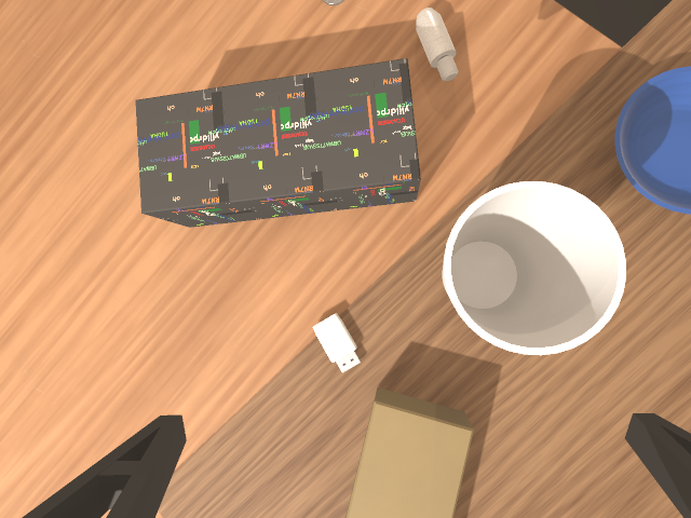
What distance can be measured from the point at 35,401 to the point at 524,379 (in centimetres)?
35.0

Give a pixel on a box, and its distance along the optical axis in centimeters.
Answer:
(280, 147), 23.9 centimeters

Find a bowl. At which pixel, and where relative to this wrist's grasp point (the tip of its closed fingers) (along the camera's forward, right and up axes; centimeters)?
[659,139], offset (17.5, 18.5, 11.2)

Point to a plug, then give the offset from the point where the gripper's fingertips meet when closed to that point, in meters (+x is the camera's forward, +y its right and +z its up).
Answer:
[337,342], offset (0.186, -0.019, -0.019)

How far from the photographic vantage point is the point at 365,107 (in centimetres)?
23.4

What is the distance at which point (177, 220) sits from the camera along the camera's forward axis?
0.277 meters

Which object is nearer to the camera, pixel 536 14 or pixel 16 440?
pixel 536 14

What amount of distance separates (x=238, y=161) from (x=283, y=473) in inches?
8.14

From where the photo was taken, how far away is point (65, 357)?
0.310 meters

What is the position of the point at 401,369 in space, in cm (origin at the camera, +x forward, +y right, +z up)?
(27.8, 3.7, -7.4)

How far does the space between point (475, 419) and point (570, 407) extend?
0.194 feet

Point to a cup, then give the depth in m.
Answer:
(534, 268), 0.242 m

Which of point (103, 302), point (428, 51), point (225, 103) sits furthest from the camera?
point (103, 302)

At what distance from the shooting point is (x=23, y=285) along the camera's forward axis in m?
0.319

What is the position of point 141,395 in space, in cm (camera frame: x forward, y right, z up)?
(30.1, -14.7, -9.9)

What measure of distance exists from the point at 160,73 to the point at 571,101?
296 mm

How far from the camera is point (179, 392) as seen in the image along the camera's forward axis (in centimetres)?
29.8

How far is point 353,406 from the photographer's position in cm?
28.0

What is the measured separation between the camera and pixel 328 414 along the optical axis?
0.281 meters

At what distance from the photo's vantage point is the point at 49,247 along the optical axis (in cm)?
31.8

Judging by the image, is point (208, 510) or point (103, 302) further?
point (103, 302)
